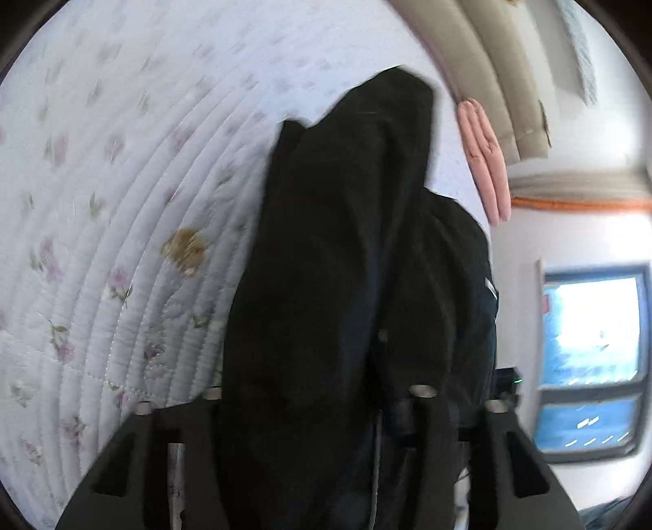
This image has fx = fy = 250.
floral quilt (x, y): <122, 203>
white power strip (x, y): No white power strip in view
